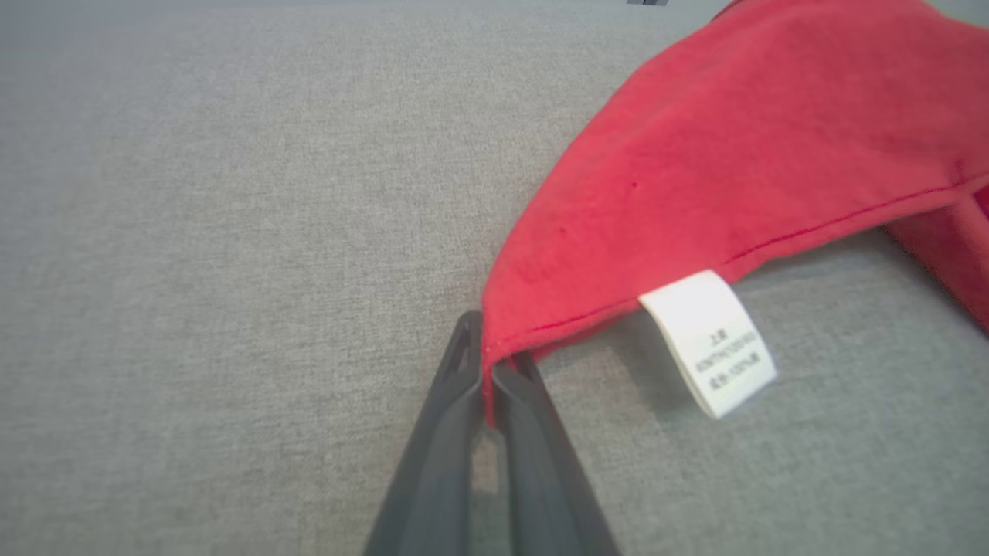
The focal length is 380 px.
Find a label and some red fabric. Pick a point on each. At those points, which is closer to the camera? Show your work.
Label: pixel (695, 307), depth ~ 9.2 cm
Red fabric: pixel (794, 132), depth ~ 11.5 cm
Comparison: 9.2 < 11.5
Closer to the camera: label
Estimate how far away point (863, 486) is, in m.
0.100
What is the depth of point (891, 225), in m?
0.139
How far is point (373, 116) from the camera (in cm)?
16.1
